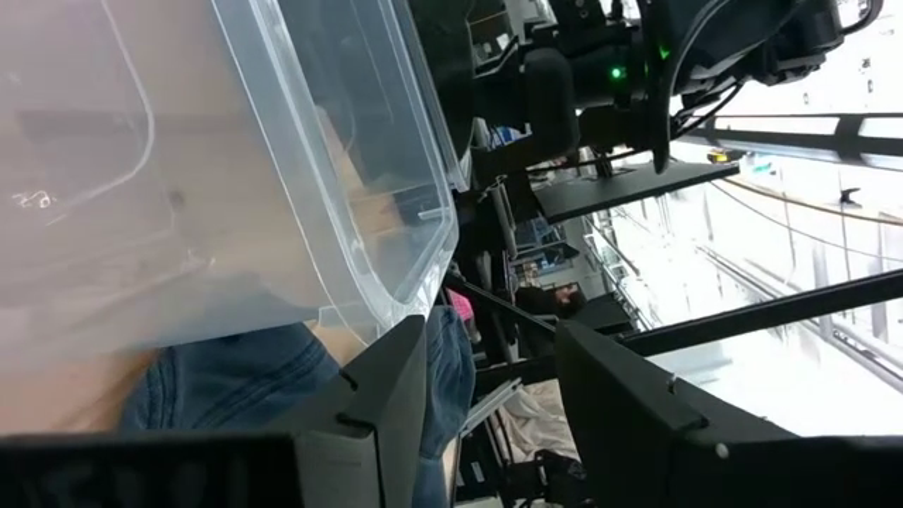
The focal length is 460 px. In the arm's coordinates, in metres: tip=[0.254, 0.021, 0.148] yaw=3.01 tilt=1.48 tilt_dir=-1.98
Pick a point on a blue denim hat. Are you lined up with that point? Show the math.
Blue denim hat: at (220, 383)
Going straight down, the gripper lands at: (28, 443)
Offset right in the picture ≈ 0.053 m
Offset up in the picture ≈ 0.060 m
Picture right, in the arm's axes = (cos(yaw), sin(yaw)) = (cos(3.01), sin(3.01)) = (-0.991, 0.131)
Picture up, in the arm's axes = (-sin(yaw), cos(yaw)) = (-0.131, -0.991)
Move = offset right × picture right + offset up × picture up = 0.053 × (-0.991, 0.131) + 0.060 × (-0.131, -0.991) = (-0.060, -0.053) m
Target = tip + move = (0.254, 0.021) + (-0.060, -0.053) = (0.194, -0.032) m
Distance to move = √((-0.060)² + (-0.053)²) = 0.080 m
Lined up (within 0.02 m)? 0.080 ≥ 0.02, so no
